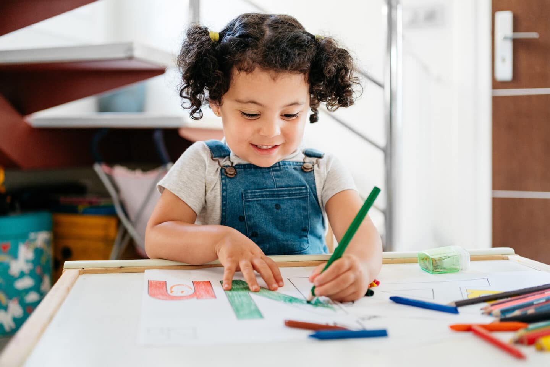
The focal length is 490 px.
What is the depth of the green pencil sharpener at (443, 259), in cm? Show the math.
Opposite edges: (418, 262), (470, 257)
Actual span across the line of sight ≈ 6.9 cm
Span in the image = √((470 - 418)² + (262 - 257)²) = 52 px
Distance from the camera = focal length · actual span / span in the image = 490 · 6.9 / 52 = 65.0 cm
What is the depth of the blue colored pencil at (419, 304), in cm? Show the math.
Opposite edges: (389, 298), (458, 311)
Actual span across the line of sight ≈ 6.9 cm
Span in the image = √((458 - 389)² + (311 - 298)²) = 70 px
Distance from the camera = focal length · actual span / span in the image = 490 · 6.9 / 70 = 48.3 cm
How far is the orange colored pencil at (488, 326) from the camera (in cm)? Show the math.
Opposite edges: (449, 327), (527, 326)
Actual span across the line of sight ≈ 6.7 cm
Span in the image = √((527 - 449)² + (327 - 326)²) = 78 px
Distance from the camera = focal length · actual span / span in the image = 490 · 6.7 / 78 = 42.1 cm
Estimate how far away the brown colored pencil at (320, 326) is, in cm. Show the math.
Opposite edges: (284, 322), (348, 329)
Actual span across the line of sight ≈ 5.6 cm
Span in the image = √((348 - 284)² + (329 - 322)²) = 64 px
Distance from the camera = focal length · actual span / span in the image = 490 · 5.6 / 64 = 42.9 cm
